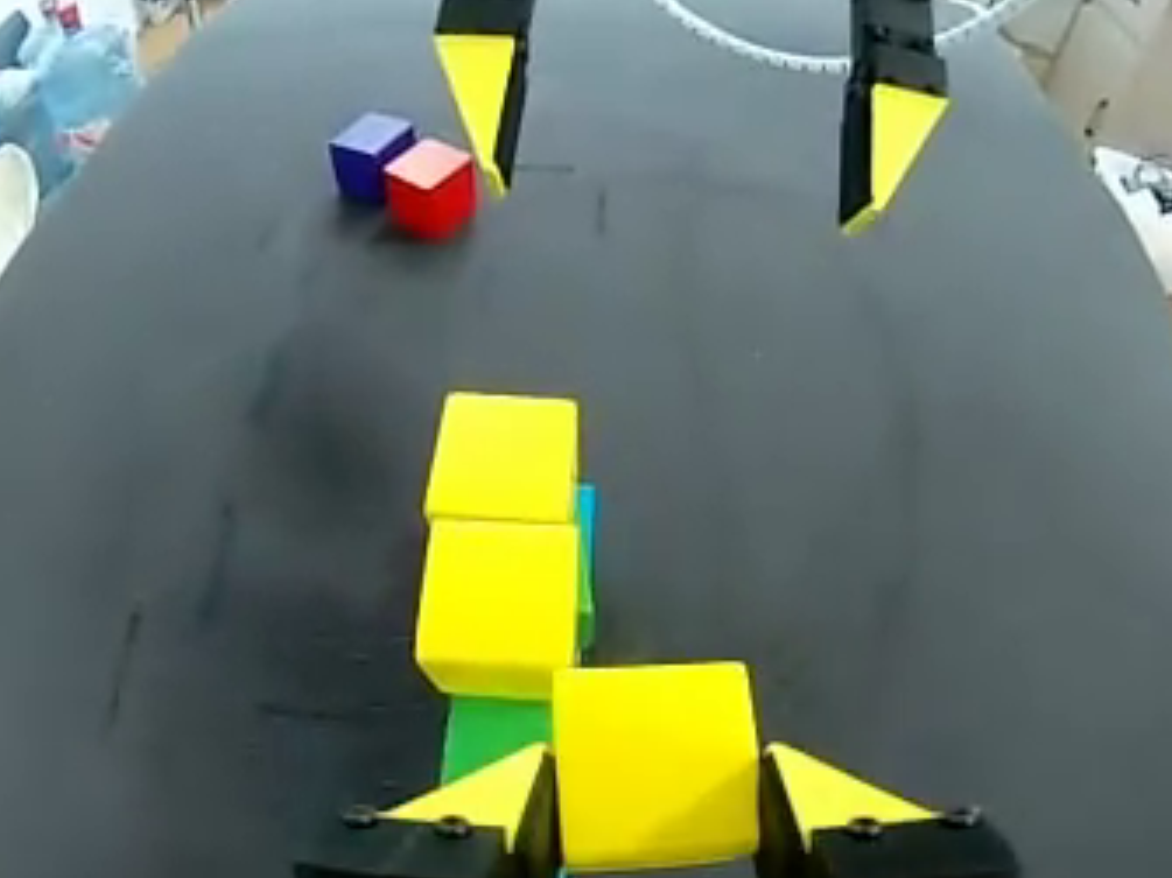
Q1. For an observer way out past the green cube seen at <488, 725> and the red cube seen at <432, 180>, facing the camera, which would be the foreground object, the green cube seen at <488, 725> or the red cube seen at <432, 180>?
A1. The red cube

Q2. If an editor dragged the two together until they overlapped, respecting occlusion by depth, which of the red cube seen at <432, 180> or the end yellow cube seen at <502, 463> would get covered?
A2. The red cube

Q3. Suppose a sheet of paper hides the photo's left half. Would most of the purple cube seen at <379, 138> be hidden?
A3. Yes

